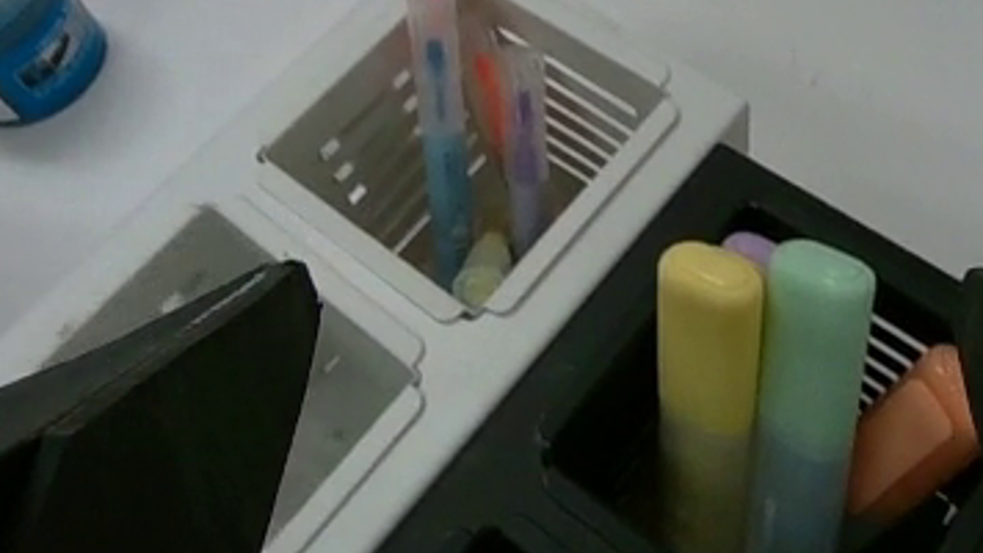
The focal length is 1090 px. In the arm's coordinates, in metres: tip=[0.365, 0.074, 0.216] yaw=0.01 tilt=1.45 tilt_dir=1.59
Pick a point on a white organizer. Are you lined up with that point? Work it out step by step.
White organizer: at (481, 341)
Where the gripper would land if lowered vertically: (681, 538)
Gap right in the picture: about -0.041 m
Gap up in the picture: about 0.031 m
Picture right, in the arm's axes = (cos(yaw), sin(yaw)) = (cos(0.01), sin(0.01)) = (1.000, 0.010)
Picture up, in the arm's axes = (-sin(yaw), cos(yaw)) = (-0.010, 1.000)
Move = gap right * picture right + gap up * picture up = -0.041 * (1.000, 0.010) + 0.031 * (-0.010, 1.000) = (-0.041, 0.031) m
Target = tip + move = (0.365, 0.074) + (-0.041, 0.031) = (0.324, 0.105) m
Length of the move = sqrt((-0.041)^2 + 0.031^2) = 0.051 m
Lined up (within 0.02 m)? 0.051 >= 0.02, so no
